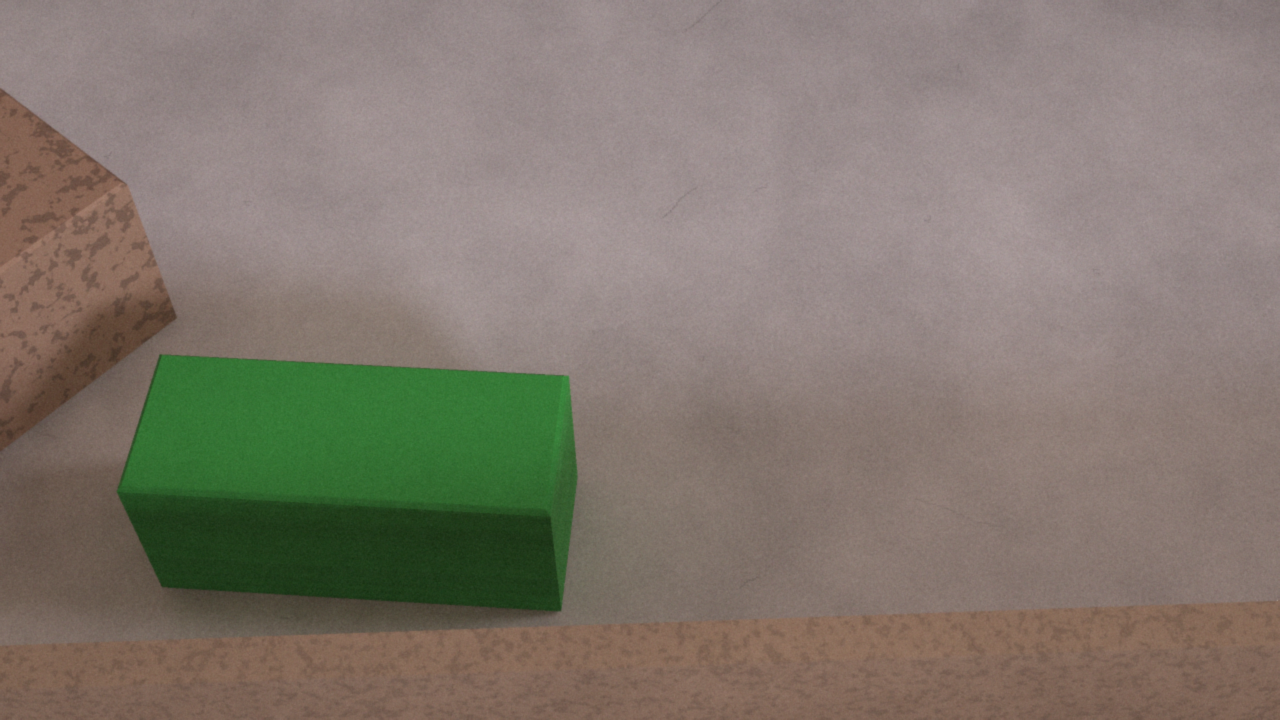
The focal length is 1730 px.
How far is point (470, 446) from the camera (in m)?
0.334
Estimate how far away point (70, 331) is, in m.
0.378
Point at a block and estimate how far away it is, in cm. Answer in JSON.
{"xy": [355, 481], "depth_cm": 33.0}
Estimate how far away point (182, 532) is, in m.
0.341
